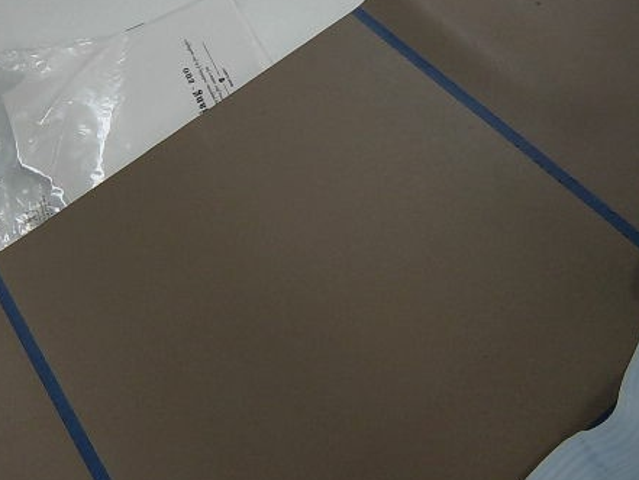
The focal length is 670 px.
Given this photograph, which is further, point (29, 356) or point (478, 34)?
point (478, 34)

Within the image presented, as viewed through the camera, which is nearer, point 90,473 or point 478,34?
point 90,473

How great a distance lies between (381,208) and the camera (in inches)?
20.97

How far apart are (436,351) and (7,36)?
68.8cm

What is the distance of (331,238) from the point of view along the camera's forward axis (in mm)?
527

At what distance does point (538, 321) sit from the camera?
0.475 m

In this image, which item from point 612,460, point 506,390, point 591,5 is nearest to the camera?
point 612,460

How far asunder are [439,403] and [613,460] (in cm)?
11.0

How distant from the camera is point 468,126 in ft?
1.826

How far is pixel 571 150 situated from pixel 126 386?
0.386m

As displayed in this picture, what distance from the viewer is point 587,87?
0.559 m

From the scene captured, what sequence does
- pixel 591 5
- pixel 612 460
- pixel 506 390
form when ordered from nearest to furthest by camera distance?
pixel 612 460, pixel 506 390, pixel 591 5

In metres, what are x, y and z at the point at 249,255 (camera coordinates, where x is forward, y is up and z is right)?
(0.529, -0.012, -0.055)

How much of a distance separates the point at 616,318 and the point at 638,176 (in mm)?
119

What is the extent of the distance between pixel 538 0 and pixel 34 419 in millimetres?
547

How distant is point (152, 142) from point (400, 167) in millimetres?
299

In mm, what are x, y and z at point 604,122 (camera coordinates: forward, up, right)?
(541, 94, 228)

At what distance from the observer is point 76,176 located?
680 millimetres

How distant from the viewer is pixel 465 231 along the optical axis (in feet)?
1.685

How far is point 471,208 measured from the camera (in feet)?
1.712

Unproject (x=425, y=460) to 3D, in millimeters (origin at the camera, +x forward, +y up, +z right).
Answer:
(443, -143, 69)

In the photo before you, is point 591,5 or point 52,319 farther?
point 591,5

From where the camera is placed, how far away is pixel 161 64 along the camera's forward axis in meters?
0.777
